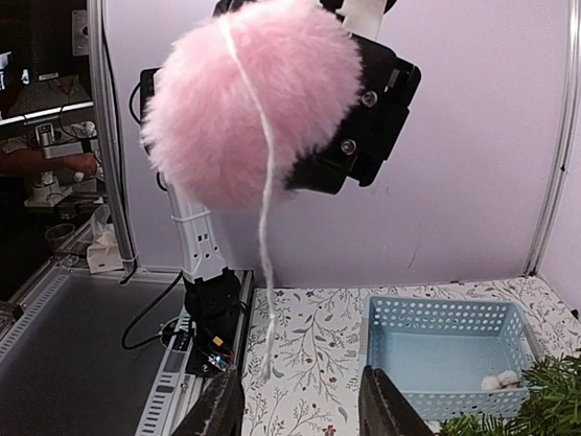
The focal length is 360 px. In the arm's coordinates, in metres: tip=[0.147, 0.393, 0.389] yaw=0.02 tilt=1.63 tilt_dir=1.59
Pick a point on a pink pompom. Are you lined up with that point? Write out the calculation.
Pink pompom: pixel (298, 56)
Spot straight below the gripper: (299, 386)
Offset right in the image ≈ 0.000 m
Offset up in the image ≈ 0.007 m
Image right, in the arm's axes = (cos(yaw), sin(yaw)) = (cos(0.02), sin(0.02)) = (1.000, 0.020)
Image up, in the arm's axes = (-sin(yaw), cos(yaw)) = (-0.020, 1.000)
Move = offset right * image right + offset up * image up = 0.000 * (1.000, 0.020) + 0.007 * (-0.020, 1.000) = (0.000, 0.007) m
Goal = tip + move = (0.147, 0.393) + (0.000, 0.007) = (0.147, 0.400) m
Distance to move = sqrt(0.000^2 + 0.007^2) = 0.007 m
Lined up (within 0.02 m)? 0.007 < 0.02, so yes
